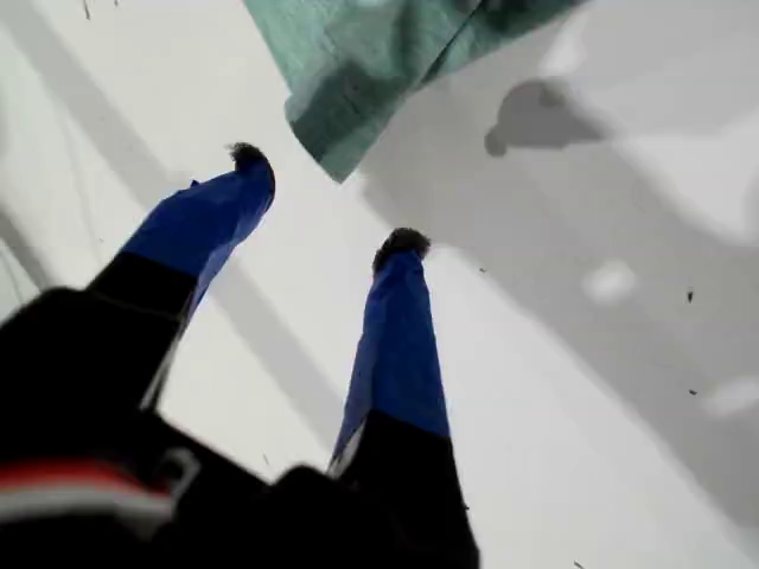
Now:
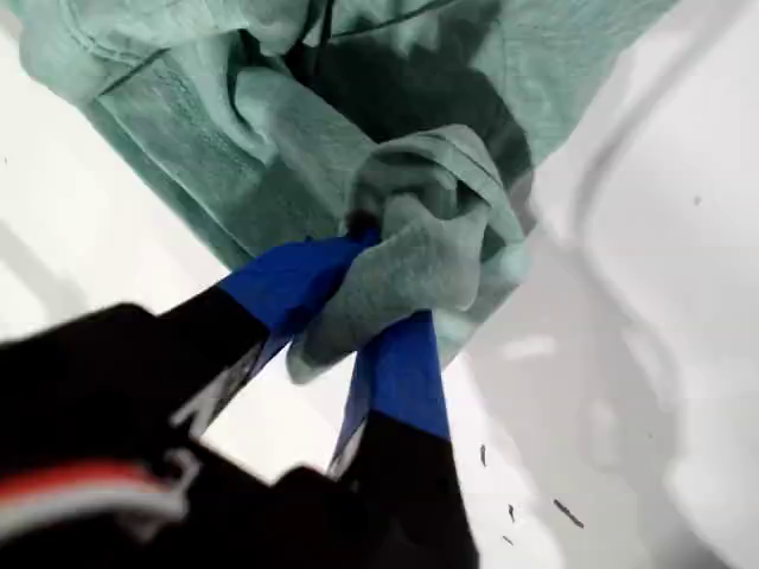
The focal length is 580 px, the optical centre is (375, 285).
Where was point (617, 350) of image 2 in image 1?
out of view
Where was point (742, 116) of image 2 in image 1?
out of view
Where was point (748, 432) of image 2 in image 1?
out of view
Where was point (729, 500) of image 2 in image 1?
out of view
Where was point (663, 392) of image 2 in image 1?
out of view
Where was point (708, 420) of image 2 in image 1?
out of view
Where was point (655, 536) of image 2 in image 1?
out of view
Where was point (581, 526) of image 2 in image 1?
out of view
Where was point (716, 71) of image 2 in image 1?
out of view
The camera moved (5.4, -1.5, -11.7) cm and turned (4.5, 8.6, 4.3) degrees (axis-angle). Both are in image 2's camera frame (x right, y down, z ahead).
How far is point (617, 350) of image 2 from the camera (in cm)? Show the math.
Match in image 1: out of view, so can't triangulate
Depth ≈ 20.2 cm
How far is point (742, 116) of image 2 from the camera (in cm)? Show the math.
Match in image 1: out of view, so can't triangulate
Depth ≈ 15.7 cm
